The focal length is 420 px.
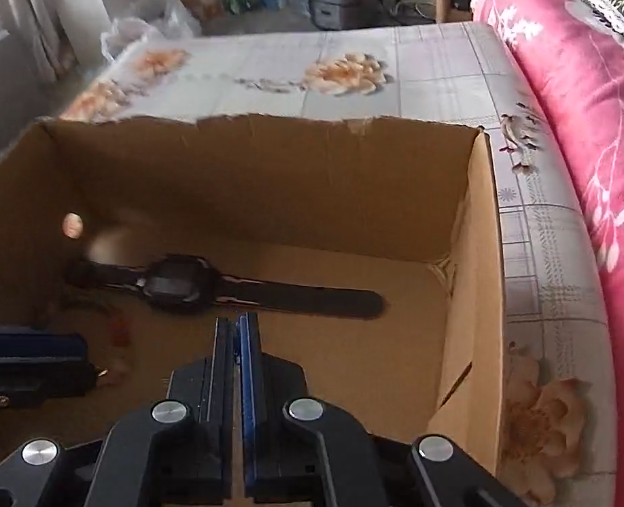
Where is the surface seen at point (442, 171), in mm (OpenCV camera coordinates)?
(73, -44, 221)

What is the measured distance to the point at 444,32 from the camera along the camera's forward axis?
1.615 feet

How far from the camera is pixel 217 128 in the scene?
231 millimetres

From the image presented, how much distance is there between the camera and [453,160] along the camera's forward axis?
0.212 metres

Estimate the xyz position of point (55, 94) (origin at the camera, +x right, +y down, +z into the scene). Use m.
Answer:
(-1.085, -0.687, 1.460)

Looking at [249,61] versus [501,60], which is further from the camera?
[249,61]

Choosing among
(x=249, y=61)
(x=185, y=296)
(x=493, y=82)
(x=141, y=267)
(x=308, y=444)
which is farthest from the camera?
(x=249, y=61)

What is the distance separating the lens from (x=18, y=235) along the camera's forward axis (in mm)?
247

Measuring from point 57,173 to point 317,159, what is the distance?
0.204m

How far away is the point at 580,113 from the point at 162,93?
18.93 inches

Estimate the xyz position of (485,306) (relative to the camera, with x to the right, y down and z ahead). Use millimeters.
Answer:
(68, 21, 152)

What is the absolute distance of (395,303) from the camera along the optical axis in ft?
0.888

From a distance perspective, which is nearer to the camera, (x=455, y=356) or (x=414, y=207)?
(x=455, y=356)

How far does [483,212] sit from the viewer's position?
0.582 feet

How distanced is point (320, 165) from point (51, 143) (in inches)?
7.96

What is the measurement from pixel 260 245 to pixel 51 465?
10.00 inches

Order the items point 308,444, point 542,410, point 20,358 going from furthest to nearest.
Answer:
point 542,410, point 20,358, point 308,444

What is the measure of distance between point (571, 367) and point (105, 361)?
301mm

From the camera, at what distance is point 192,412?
0.078m

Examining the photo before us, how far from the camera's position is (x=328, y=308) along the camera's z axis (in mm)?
268

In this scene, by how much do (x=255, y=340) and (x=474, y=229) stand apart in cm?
13.5

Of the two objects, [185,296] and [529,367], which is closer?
[529,367]

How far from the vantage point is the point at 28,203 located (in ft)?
0.830
